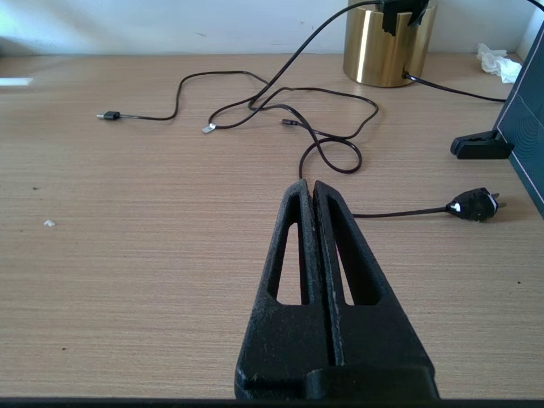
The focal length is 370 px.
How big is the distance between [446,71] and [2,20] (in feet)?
2.404

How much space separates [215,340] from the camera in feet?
0.949

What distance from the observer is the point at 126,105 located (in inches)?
20.94

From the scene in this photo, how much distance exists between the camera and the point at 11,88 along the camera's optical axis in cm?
57.6

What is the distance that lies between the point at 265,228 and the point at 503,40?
21.02 inches

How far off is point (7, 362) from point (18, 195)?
198mm

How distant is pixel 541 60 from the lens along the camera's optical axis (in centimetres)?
37.0

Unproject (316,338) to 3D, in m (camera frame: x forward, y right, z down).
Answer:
(0.073, 0.009, 0.027)

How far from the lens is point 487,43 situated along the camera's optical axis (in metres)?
0.591

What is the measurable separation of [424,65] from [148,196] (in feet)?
1.545

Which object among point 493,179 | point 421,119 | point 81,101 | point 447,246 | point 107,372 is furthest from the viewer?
point 81,101

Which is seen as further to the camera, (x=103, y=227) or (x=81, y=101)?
(x=81, y=101)

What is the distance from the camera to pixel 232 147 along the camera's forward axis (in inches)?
17.93

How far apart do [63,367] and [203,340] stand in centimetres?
10.7

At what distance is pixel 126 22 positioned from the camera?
1.985 ft

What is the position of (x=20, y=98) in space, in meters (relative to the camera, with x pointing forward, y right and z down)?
(0.554, -0.377, -0.158)

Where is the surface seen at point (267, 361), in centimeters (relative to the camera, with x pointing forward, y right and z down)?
(6.8, -0.1, 3.0)

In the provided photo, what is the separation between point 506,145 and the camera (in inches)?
16.47

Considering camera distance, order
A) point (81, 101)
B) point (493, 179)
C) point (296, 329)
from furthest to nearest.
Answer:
point (81, 101) → point (493, 179) → point (296, 329)

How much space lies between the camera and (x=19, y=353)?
0.290m

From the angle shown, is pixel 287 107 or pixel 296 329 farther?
pixel 287 107

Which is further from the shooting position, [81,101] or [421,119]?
[81,101]

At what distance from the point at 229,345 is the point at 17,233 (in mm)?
255
